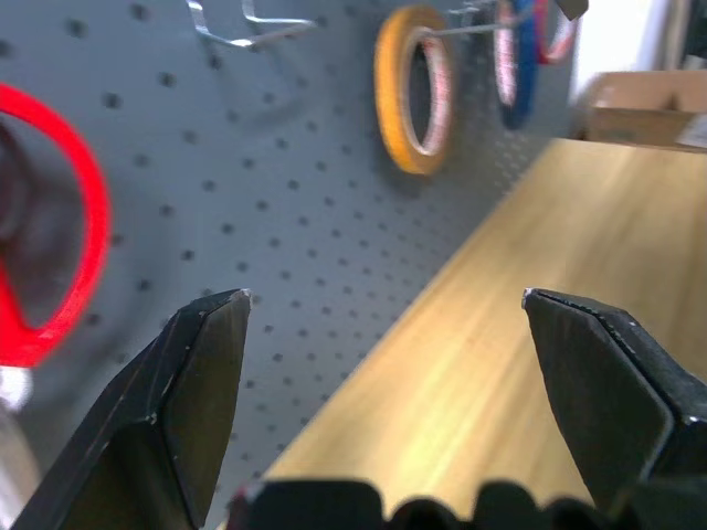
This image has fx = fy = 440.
From the camera's point of view, which is nearer: the surface at (145,175) or the surface at (434,112)?
the surface at (145,175)
Need depth of the surface at (50,235) from the camera. No need to be exact.
16 cm
Can you tell how far the surface at (330,16) is from the camera? No need to be exact.
24 cm
